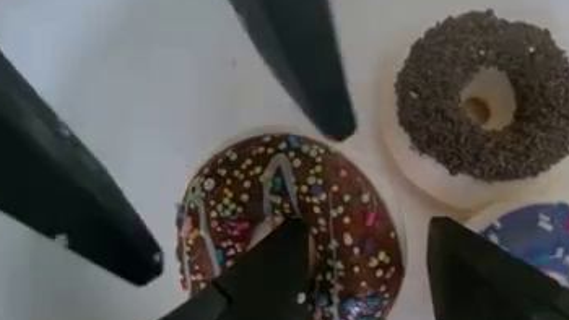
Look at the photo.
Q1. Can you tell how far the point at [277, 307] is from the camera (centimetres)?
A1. 8

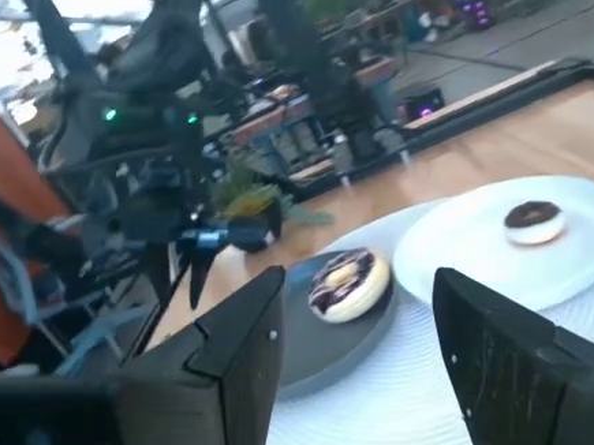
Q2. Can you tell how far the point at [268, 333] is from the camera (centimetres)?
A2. 8

